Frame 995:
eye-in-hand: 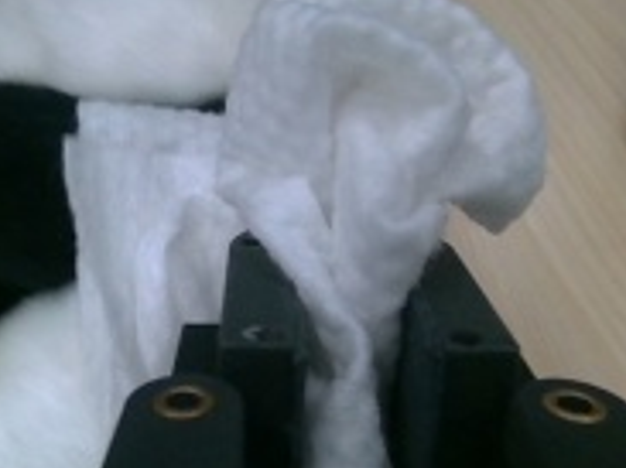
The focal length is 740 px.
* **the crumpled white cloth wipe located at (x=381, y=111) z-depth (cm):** 9
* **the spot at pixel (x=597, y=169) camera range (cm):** 29
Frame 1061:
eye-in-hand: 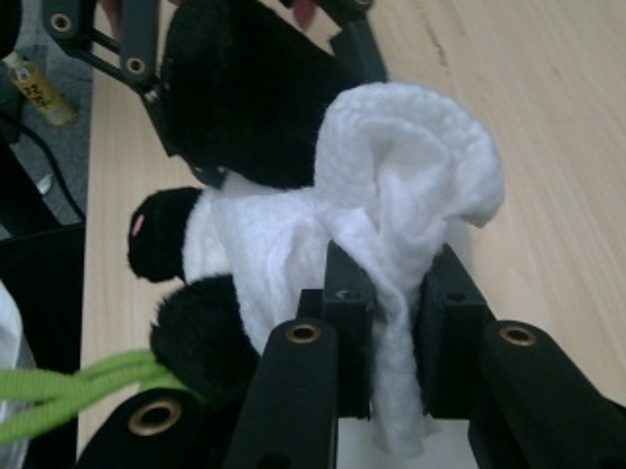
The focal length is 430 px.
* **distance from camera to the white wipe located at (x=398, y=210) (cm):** 9
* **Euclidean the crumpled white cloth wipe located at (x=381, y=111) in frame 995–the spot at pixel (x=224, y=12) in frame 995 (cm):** 6
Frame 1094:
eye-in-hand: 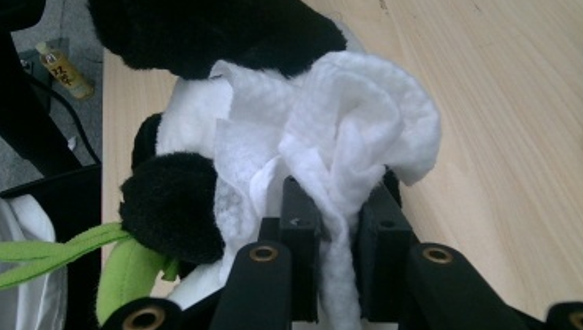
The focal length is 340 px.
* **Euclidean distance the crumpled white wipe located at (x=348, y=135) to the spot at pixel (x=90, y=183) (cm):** 38
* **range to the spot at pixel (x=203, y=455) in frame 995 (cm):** 6
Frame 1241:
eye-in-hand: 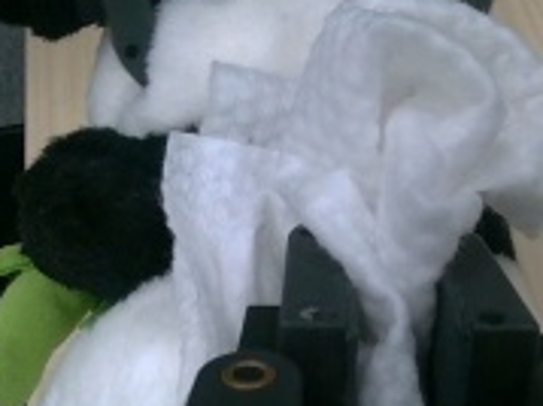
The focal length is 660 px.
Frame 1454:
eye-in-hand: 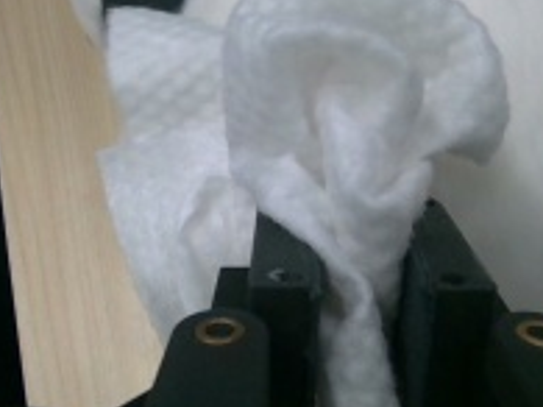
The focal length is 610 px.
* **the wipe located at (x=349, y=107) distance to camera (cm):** 9
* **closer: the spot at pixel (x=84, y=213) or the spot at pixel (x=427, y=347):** spot at pixel (x=427, y=347)
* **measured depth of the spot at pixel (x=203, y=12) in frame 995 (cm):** 14
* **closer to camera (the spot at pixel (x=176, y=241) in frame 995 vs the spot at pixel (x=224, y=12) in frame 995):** spot at pixel (x=176, y=241) in frame 995
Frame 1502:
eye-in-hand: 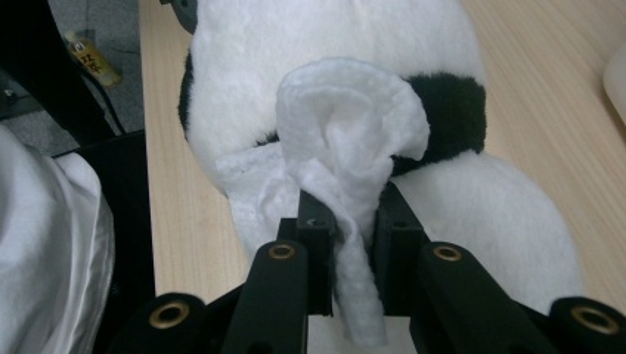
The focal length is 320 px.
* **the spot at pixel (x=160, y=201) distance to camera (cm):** 23
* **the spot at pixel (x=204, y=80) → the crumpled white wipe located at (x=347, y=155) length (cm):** 8
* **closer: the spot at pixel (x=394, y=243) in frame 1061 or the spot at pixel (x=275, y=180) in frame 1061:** spot at pixel (x=394, y=243) in frame 1061
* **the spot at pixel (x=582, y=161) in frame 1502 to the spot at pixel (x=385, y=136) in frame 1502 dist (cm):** 22
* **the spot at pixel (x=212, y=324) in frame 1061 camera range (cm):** 12
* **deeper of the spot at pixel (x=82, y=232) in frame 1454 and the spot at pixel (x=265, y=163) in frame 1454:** spot at pixel (x=82, y=232) in frame 1454
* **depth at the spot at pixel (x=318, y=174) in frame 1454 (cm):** 9
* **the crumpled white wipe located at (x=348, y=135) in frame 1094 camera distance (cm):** 9
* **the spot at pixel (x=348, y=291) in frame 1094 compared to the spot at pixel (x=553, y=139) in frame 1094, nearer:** spot at pixel (x=348, y=291) in frame 1094
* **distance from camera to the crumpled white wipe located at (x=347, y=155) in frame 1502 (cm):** 8
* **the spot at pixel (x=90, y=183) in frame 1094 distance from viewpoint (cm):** 38
